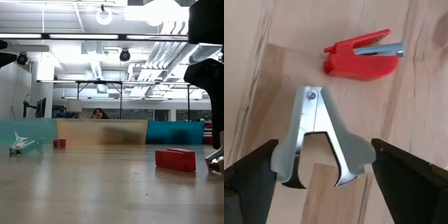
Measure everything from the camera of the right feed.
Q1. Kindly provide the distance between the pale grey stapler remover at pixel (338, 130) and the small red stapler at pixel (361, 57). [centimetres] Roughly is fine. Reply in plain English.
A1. distance from the pale grey stapler remover at pixel (338, 130) to the small red stapler at pixel (361, 57) is roughly 4cm

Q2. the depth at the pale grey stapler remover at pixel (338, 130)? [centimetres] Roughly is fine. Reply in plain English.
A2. From where the picture was taken, the pale grey stapler remover at pixel (338, 130) is about 10cm away.

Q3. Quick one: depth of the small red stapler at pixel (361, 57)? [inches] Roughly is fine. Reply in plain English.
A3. From where the picture was taken, the small red stapler at pixel (361, 57) is about 4in away.

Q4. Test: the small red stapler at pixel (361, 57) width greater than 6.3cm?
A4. no

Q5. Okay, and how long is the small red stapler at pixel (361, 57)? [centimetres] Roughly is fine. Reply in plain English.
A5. The span of the small red stapler at pixel (361, 57) along its longest direction is 5cm.

